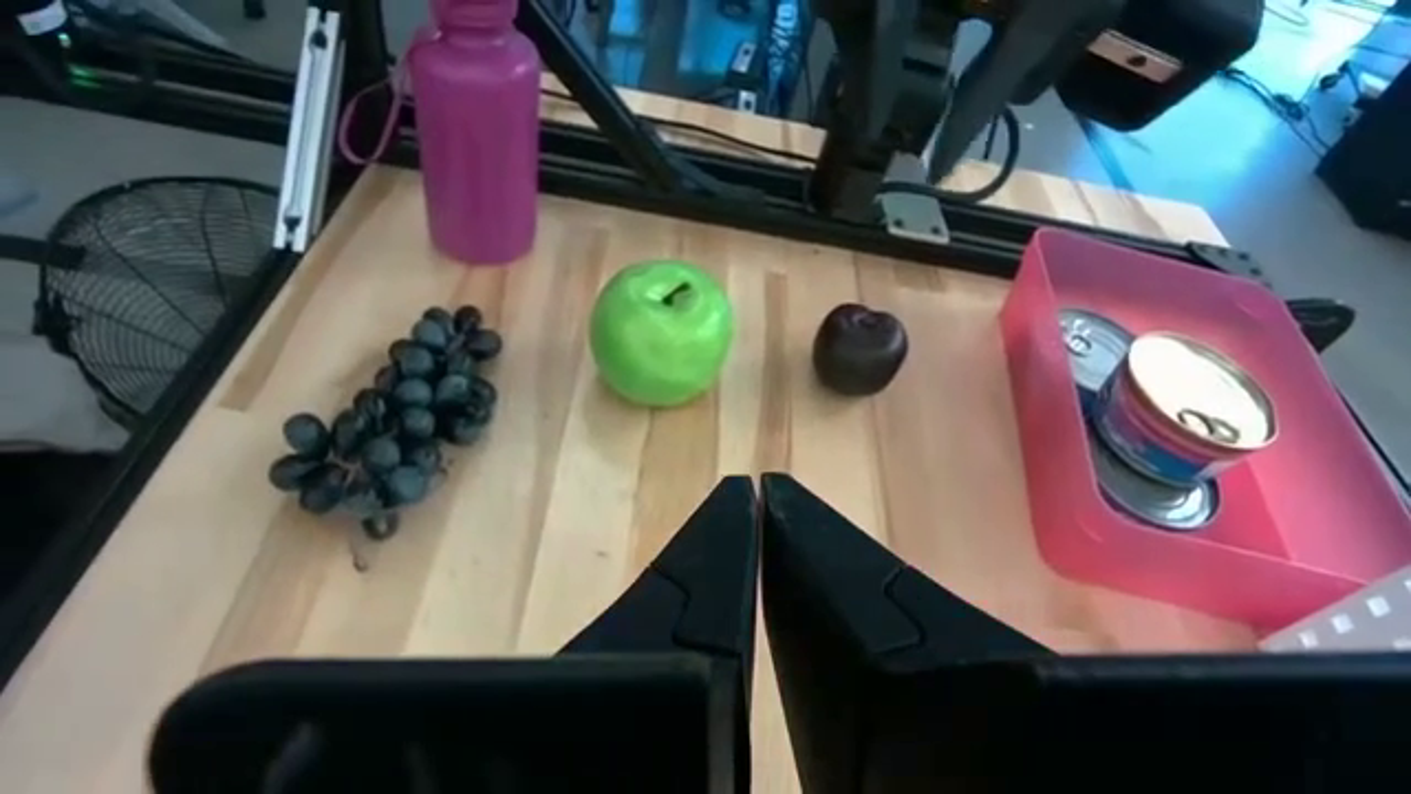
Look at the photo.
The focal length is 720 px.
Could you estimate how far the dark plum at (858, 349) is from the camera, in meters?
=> 0.428 meters.
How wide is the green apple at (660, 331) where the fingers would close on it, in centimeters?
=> 7.8 centimeters.
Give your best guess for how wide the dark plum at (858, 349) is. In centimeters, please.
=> 5.5 centimeters.
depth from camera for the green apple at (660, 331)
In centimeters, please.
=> 37.8 centimeters.
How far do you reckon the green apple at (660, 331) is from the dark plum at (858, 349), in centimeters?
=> 12.6 centimeters.
